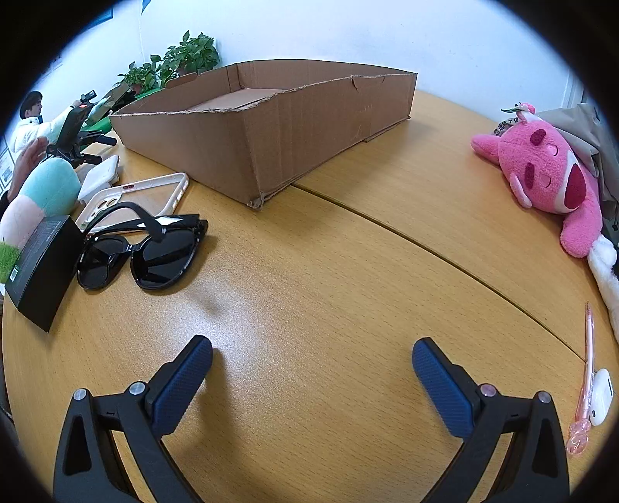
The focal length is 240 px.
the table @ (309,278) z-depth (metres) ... 0.141
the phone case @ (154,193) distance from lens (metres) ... 0.201
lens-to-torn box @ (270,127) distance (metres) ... 0.136
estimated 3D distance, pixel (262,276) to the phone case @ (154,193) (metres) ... 0.168
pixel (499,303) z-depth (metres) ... 0.126
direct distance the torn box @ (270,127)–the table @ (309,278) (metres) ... 0.102
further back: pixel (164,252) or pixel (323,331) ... pixel (164,252)
